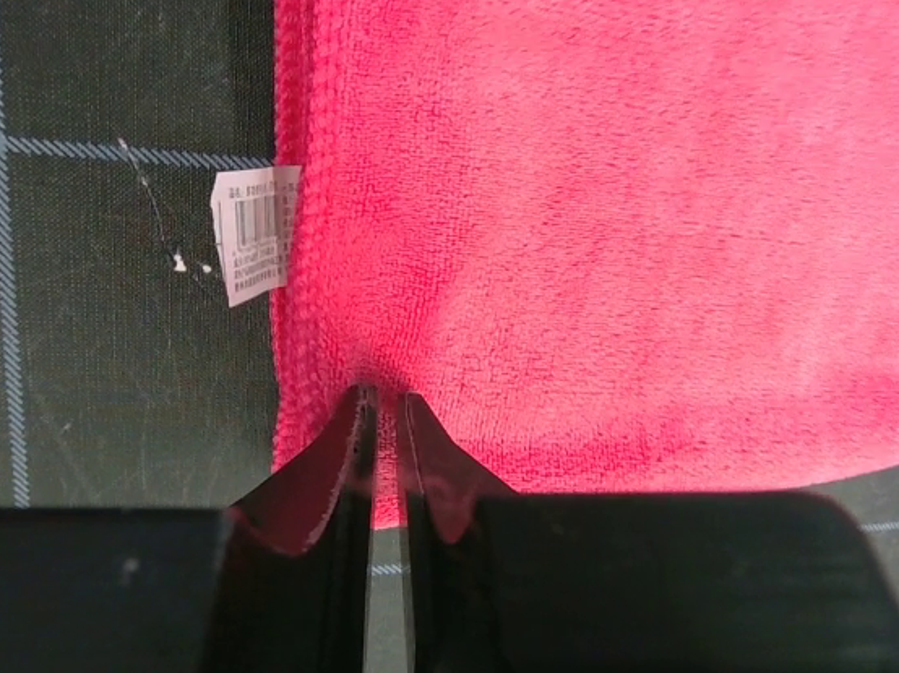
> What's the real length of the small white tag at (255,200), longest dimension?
2.5 cm
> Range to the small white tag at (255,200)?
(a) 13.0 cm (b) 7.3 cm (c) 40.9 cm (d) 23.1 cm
(a)
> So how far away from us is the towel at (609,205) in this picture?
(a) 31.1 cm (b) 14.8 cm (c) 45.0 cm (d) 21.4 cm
(b)
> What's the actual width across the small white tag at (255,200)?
1.5 cm
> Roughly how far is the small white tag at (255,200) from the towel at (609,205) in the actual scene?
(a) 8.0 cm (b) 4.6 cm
(a)
